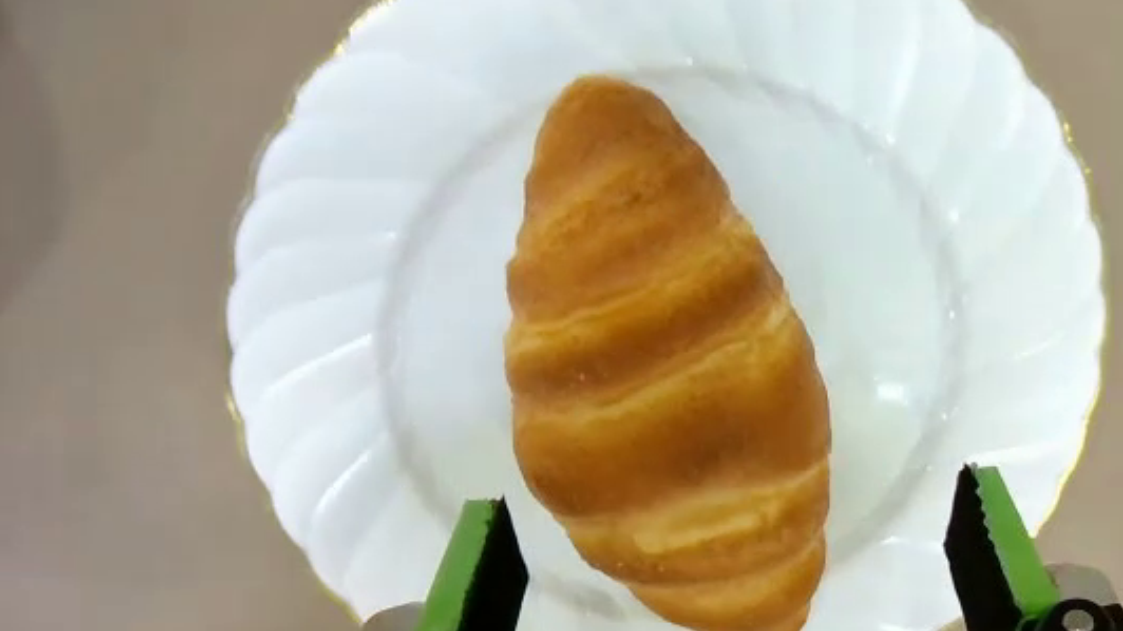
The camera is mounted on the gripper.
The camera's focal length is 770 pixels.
the golden-brown croissant seen at 661,391 z distance from camera (centimetres) ... 14.5
estimated depth of the round white plate seen at 986,199 (centimetres) ... 17.5
grip width for the golden-brown croissant seen at 661,391 (centimetres) ... 6.6
